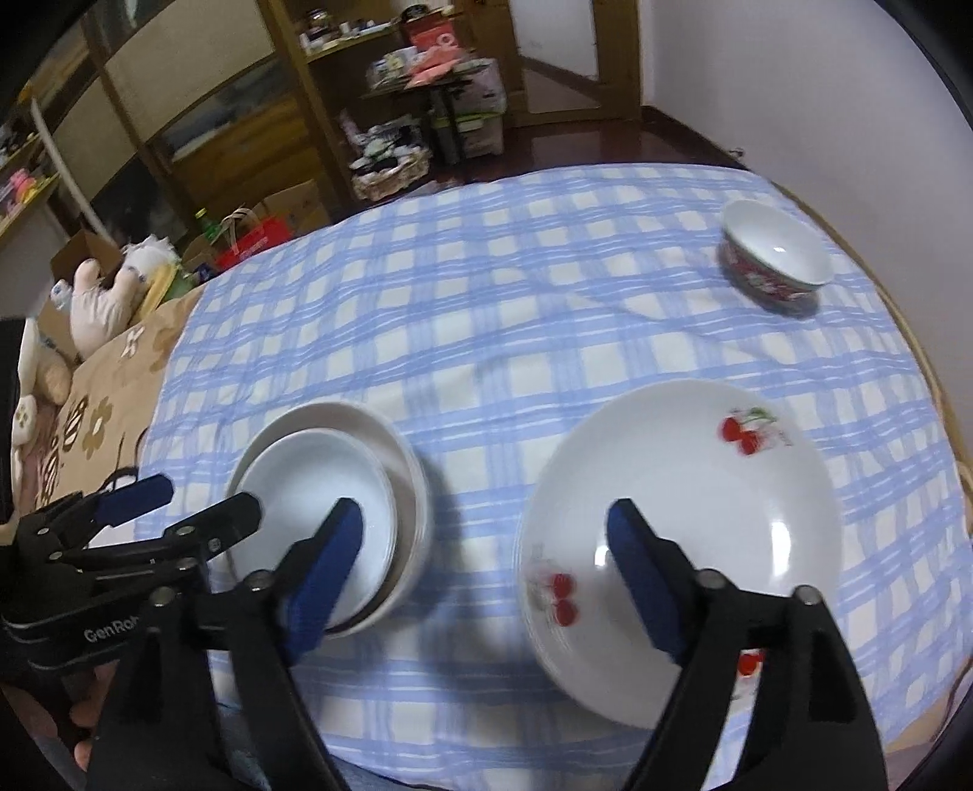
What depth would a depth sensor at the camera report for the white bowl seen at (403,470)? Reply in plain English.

7.2 inches.

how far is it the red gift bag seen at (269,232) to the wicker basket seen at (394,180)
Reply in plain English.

Looks like 17.9 inches.

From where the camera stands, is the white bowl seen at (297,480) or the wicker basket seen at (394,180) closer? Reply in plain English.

Should be the white bowl.

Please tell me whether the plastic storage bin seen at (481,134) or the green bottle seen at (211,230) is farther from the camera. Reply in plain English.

Looks like the plastic storage bin.

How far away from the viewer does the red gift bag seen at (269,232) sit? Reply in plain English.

33.2 inches, roughly.

